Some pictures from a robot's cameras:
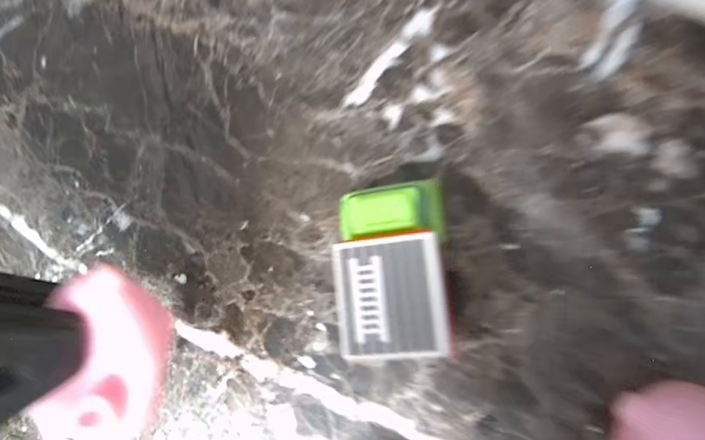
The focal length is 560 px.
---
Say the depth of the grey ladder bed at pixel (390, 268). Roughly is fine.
147 mm
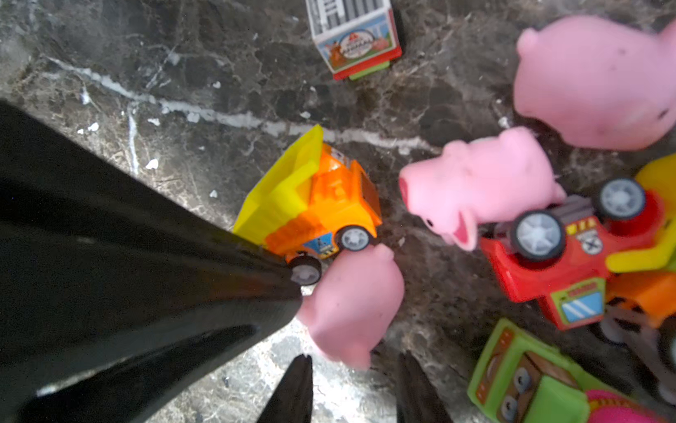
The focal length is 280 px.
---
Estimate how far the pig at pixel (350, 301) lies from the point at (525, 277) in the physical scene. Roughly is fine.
54 mm
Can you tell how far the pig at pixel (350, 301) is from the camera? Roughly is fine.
97 mm
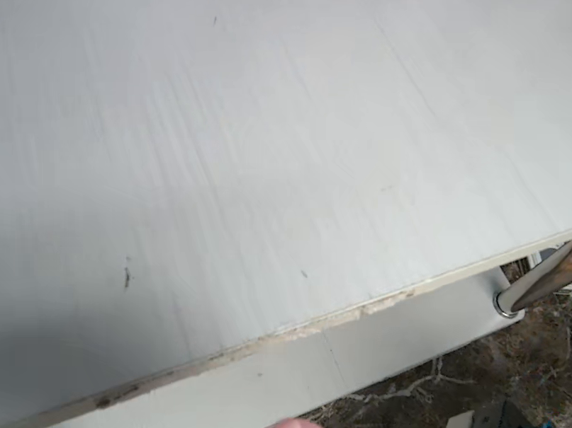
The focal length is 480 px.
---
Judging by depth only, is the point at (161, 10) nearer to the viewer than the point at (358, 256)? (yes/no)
No
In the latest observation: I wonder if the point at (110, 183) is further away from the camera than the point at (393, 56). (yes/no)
No
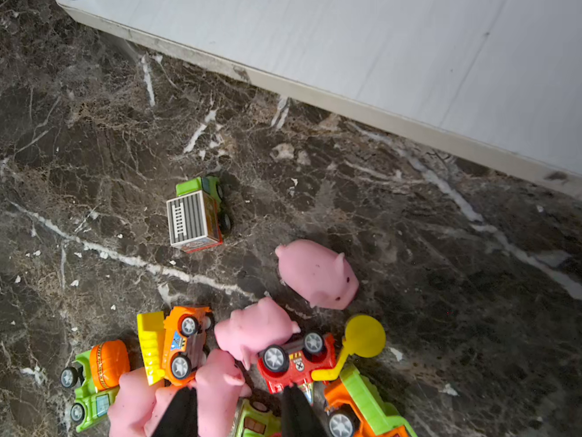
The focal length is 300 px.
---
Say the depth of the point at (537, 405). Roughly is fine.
171 mm
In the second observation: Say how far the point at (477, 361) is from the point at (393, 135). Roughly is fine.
91 mm
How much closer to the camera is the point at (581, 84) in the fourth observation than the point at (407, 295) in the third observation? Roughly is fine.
47 mm
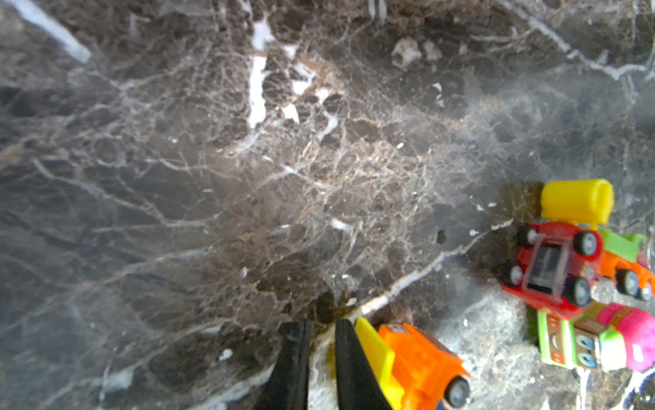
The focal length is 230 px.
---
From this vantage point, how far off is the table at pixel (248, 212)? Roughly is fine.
91 mm
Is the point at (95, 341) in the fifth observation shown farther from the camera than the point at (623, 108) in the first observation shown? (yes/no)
No
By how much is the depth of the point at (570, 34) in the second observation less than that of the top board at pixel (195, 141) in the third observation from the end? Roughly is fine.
107 mm
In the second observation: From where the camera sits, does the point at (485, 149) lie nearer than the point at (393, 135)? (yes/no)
Yes
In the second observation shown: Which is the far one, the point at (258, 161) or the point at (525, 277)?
The point at (258, 161)
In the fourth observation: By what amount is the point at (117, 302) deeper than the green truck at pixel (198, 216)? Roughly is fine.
37 mm
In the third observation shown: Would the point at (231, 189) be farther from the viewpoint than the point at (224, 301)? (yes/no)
Yes
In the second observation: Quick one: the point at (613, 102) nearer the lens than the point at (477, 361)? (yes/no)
Yes
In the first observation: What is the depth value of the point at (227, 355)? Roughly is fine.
192 mm
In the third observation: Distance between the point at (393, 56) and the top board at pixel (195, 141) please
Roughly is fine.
111 mm
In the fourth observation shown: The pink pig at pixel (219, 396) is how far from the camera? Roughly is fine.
161 mm
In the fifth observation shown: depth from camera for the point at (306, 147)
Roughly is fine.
97 mm
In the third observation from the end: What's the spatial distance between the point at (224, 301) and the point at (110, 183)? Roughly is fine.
57 mm
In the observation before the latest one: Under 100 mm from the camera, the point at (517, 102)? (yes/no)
No
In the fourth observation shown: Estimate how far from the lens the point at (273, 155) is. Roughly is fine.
215 mm
